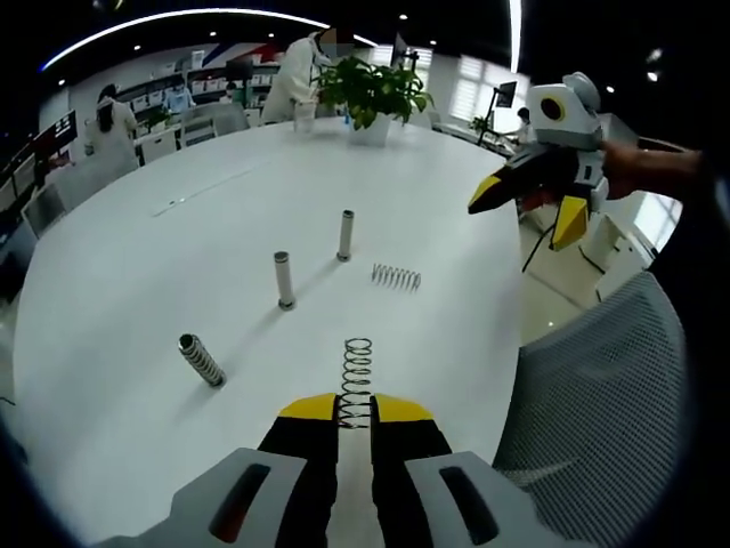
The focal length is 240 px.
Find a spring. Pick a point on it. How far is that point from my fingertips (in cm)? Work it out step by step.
Where the fingertips would meet: at (365, 397), depth ≈ 11.6 cm
Spring: at (399, 279), depth ≈ 26.3 cm
Ahead = object depth − fingertip depth = 26.3 − 11.6 = 14.7 cm
Right of the fingertips ≈ 4.2 cm
Down from the fingertips ≈ -6.5 cm
Distance = √(ahead² + right² + down²) = √(14.7² + 4.2² + (-6.5)²) = 16.6 cm
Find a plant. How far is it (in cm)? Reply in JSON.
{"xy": [371, 90], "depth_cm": 56.5}
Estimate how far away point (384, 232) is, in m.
0.327
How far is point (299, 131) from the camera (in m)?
0.810
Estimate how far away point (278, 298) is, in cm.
22.3
